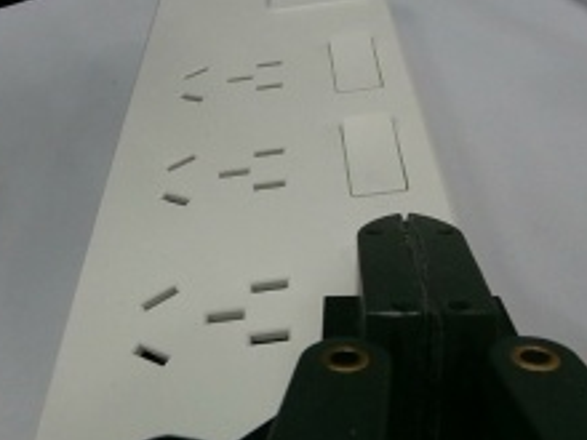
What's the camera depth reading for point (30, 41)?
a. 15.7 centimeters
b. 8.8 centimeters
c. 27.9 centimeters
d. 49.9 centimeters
c
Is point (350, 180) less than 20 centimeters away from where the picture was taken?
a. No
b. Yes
b
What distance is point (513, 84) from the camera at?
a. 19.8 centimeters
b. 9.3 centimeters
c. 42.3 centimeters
a
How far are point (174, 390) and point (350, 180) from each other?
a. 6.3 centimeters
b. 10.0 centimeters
a
